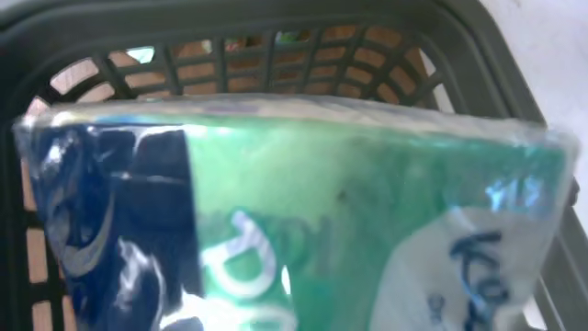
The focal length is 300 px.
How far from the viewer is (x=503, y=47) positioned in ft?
0.59

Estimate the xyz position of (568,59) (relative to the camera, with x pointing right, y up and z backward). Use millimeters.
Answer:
(300, 114, -321)

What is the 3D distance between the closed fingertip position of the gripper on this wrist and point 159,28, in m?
0.16

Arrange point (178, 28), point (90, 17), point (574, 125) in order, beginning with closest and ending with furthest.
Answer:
point (90, 17) → point (178, 28) → point (574, 125)

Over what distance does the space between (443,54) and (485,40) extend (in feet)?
0.09

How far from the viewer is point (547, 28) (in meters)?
0.34

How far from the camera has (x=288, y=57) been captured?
0.22 m

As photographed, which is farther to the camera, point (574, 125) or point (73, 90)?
point (574, 125)

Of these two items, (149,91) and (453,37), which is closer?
(453,37)

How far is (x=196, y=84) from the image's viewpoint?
218 mm

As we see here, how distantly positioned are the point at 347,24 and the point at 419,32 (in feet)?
0.17

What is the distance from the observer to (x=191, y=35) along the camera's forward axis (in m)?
0.18

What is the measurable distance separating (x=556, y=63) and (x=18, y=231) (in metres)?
0.49

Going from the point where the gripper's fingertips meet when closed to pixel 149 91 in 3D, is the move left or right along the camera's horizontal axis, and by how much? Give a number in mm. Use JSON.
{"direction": "left", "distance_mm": 101}

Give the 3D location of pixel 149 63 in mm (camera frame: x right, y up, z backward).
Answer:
(-91, 64, -190)

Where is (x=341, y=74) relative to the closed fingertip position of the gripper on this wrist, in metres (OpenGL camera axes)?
(0.043, 0.111, -0.160)

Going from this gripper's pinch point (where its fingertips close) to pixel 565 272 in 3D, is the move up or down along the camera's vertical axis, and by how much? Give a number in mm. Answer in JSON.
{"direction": "down", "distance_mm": 23}

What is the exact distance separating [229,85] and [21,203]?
14.4cm

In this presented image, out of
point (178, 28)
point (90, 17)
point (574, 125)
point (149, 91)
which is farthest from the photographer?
point (574, 125)

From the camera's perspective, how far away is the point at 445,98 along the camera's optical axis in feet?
0.70

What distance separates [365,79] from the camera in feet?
0.87

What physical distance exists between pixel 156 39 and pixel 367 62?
0.522 ft

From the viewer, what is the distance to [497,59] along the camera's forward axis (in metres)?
0.18

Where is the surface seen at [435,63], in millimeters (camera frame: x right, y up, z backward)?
(102, 71, -208)

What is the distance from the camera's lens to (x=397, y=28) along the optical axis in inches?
8.06

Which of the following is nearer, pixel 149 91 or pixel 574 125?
pixel 149 91

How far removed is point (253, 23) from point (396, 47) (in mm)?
111
